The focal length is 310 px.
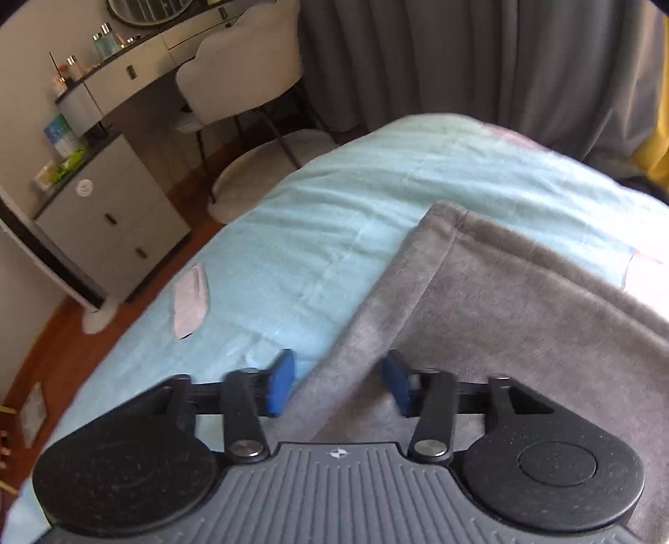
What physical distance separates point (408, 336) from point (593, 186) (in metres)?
0.199

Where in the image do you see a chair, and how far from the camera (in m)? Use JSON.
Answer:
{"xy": [251, 92], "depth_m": 0.780}

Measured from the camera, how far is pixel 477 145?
22.5 centimetres

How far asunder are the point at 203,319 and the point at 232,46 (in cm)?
80.1

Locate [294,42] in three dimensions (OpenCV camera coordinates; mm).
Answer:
(-135, -743, 754)

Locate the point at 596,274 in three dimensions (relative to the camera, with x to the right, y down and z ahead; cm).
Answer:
(14.1, -0.5, 12.9)

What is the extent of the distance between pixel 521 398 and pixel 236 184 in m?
1.218

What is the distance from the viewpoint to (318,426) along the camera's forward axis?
12.8 cm

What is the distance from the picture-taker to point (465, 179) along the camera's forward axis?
20.1 centimetres

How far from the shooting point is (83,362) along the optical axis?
2.989ft

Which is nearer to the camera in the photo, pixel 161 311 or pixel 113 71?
pixel 161 311

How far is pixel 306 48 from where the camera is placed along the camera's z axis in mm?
936

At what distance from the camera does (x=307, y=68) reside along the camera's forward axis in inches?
39.52

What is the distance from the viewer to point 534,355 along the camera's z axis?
0.400 feet

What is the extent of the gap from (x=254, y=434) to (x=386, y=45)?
3.553 ft

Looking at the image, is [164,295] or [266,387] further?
[164,295]

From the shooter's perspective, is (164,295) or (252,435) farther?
(164,295)

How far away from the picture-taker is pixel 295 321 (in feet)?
0.563

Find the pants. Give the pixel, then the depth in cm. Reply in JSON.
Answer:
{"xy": [481, 301], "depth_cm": 14.3}
